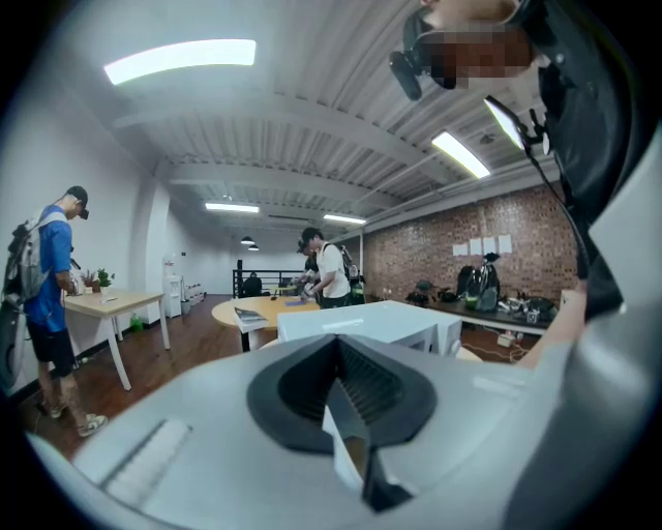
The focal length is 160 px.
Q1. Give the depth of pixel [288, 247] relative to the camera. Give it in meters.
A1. approx. 5.02 meters

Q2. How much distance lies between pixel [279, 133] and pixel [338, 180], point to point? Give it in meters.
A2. approx. 1.53 meters

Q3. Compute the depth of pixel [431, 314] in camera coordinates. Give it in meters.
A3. approx. 0.38 meters

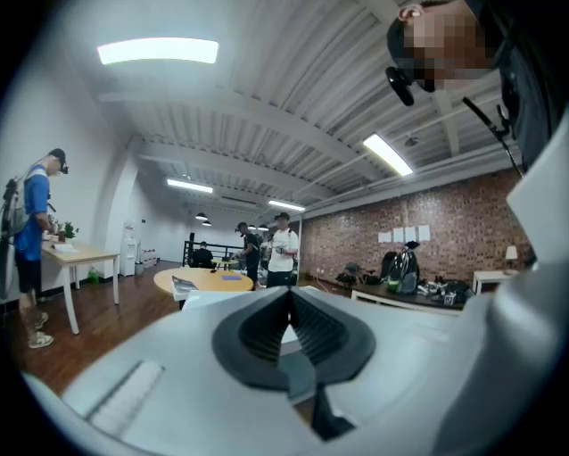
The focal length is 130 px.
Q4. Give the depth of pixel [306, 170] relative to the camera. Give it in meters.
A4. approx. 2.88 meters

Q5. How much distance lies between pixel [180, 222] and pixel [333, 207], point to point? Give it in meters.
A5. approx. 5.29 meters

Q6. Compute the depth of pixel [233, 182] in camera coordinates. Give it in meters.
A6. approx. 3.68 meters

